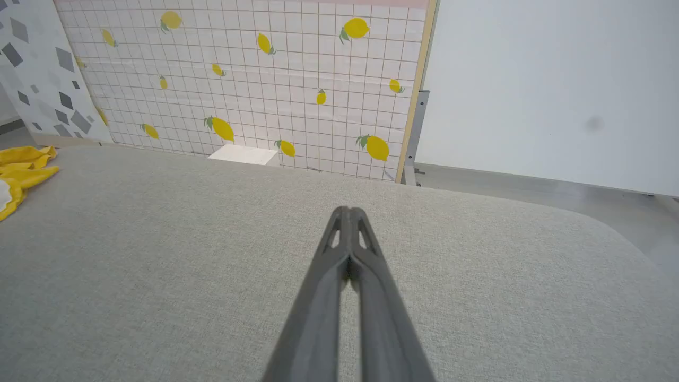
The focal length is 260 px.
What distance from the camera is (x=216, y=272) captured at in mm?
260

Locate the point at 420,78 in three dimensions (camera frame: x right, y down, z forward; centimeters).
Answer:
(24.2, -33.7, 78.4)

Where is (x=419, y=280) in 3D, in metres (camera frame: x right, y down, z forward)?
(0.081, 0.093, 0.265)

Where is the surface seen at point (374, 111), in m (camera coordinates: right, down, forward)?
(0.113, -0.258, 0.861)

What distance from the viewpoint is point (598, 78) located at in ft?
2.75

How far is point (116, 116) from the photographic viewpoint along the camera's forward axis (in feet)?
3.50

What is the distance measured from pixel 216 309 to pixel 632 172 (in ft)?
4.85

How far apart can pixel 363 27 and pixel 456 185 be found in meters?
0.73

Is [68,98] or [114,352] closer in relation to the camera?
[114,352]

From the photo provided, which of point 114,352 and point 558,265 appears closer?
point 114,352

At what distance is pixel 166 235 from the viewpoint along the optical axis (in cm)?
29.8

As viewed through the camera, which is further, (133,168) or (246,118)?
(246,118)

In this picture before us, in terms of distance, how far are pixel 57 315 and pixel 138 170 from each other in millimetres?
274

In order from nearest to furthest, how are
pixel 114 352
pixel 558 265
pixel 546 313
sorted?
1. pixel 114 352
2. pixel 546 313
3. pixel 558 265

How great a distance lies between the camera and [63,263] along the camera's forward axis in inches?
10.17

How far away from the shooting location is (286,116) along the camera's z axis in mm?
928

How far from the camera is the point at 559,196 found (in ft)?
3.51

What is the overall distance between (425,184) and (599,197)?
0.74m

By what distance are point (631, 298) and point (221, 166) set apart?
581 mm

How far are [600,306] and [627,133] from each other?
106.9cm

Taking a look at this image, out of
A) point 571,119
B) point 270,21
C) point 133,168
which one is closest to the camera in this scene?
point 133,168

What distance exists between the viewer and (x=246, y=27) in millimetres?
791

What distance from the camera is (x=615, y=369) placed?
0.674 feet
